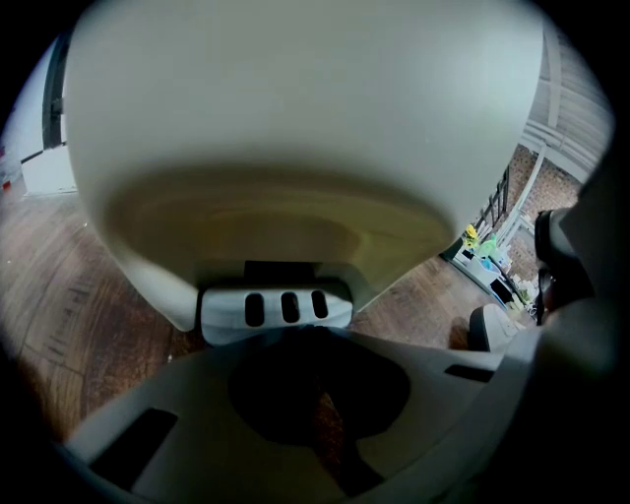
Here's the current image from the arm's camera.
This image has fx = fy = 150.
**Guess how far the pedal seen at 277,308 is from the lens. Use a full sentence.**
The pedal seen at 277,308 has a depth from the camera of 10.4 centimetres.

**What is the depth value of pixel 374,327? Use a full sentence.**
Measured from the camera, pixel 374,327 is 16.2 centimetres away.

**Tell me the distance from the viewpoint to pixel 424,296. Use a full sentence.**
In this image, the depth of pixel 424,296 is roughly 25.0 centimetres.

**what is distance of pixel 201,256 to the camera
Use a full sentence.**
Relative to the camera, pixel 201,256 sits at a depth of 8.8 centimetres.

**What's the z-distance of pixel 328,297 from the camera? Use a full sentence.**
From the viewpoint of this photo, pixel 328,297 is 11.4 centimetres away.

